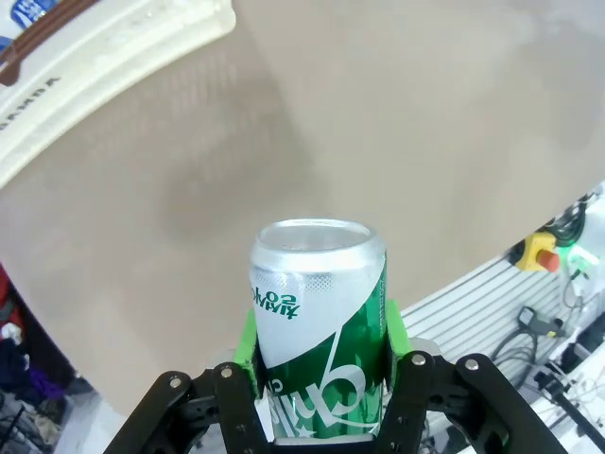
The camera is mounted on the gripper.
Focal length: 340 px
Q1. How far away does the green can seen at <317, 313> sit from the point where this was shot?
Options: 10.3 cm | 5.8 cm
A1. 10.3 cm

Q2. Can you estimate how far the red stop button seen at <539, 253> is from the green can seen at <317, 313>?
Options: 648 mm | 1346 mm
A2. 648 mm

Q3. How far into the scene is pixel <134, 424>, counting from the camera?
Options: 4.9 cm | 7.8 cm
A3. 7.8 cm

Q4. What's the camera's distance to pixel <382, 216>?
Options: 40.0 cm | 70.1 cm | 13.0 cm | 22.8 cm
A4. 40.0 cm

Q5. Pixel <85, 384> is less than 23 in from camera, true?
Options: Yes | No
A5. No

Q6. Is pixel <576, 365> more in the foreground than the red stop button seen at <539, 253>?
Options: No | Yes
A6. No

